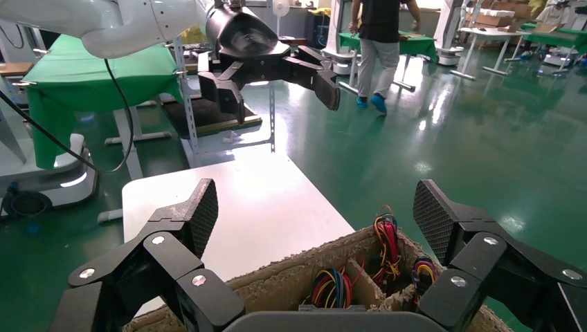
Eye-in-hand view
Is the distance from the camera to the point at (154, 79) smaller than the distance from the camera to the point at (505, 180)?
Answer: yes
Judging from the image, how far is the point at (167, 162) from the point at (475, 81)?
Answer: That's roughly 4.1 metres.
So which is further, the point at (482, 84) or the point at (167, 162)?
Answer: The point at (482, 84), it's more distant.
I want to know how far the point at (307, 113) is from the camera.
Answer: 3.1 metres from the camera.
I'd like the distance from the camera to the point at (475, 81).
Answer: Roughly 4.1 metres.
